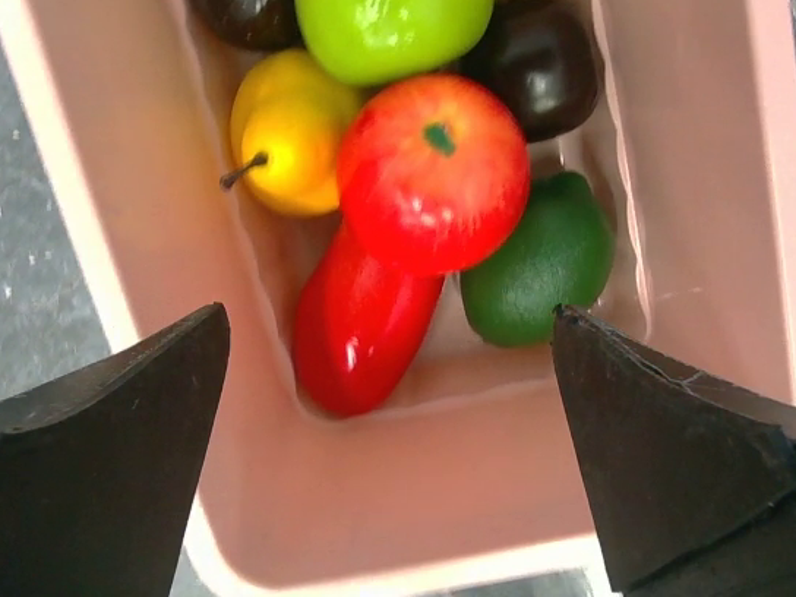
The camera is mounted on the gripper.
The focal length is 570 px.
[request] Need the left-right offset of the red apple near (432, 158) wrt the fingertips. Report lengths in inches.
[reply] 0.6 right
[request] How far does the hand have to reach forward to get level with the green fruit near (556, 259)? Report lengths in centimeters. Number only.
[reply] 7.2
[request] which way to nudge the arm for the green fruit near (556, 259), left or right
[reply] right
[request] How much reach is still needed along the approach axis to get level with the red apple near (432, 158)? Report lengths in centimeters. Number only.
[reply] 7.0
